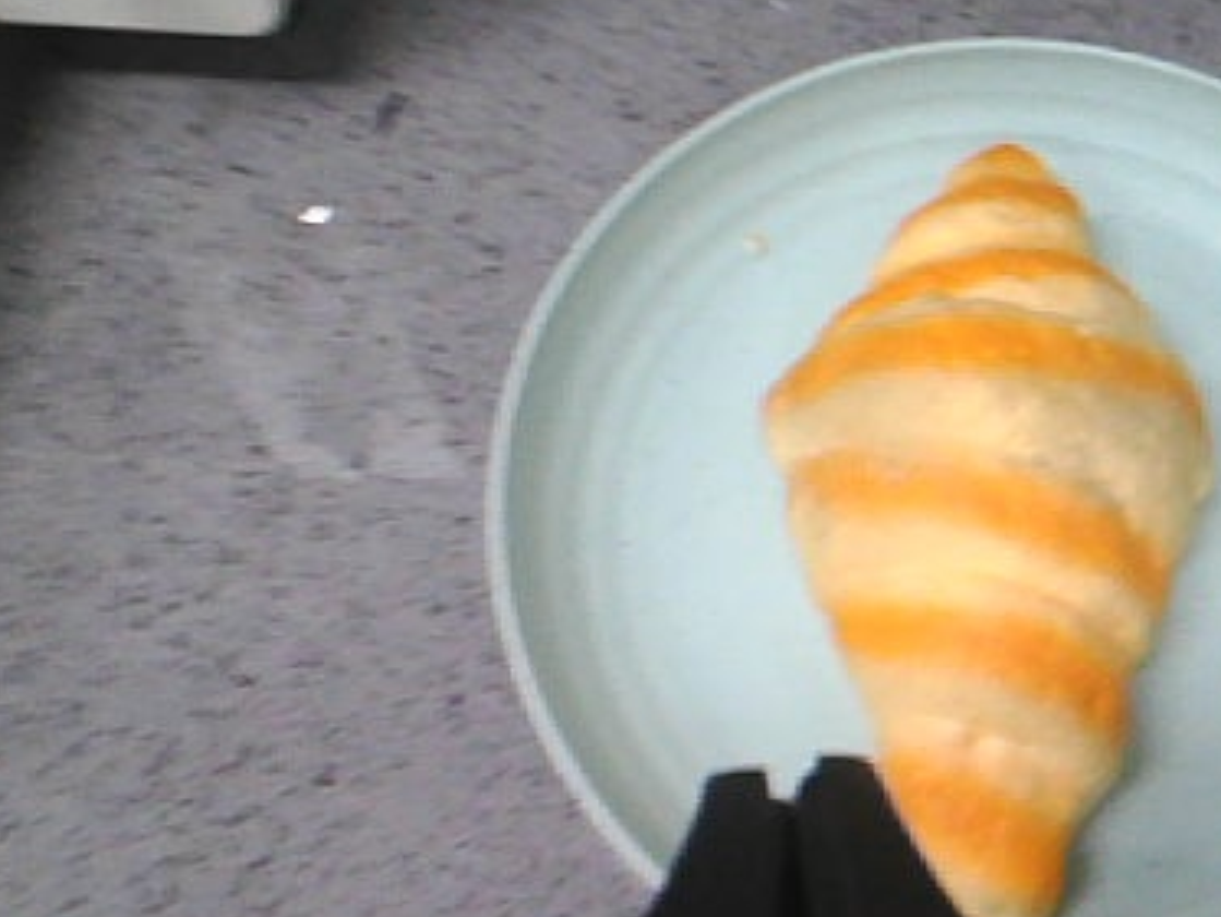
**Question:** I'm wondering whether the golden striped bread at pixel 986,437 is less wide than 20 cm.
**Answer:** yep

**Question:** Figure out the length of the golden striped bread at pixel 986,437. In centimeters, please.
**Answer:** approx. 11.5 cm

**Question:** Depth of the golden striped bread at pixel 986,437 from the viewer, in centimeters?
**Answer:** approx. 28.1 cm

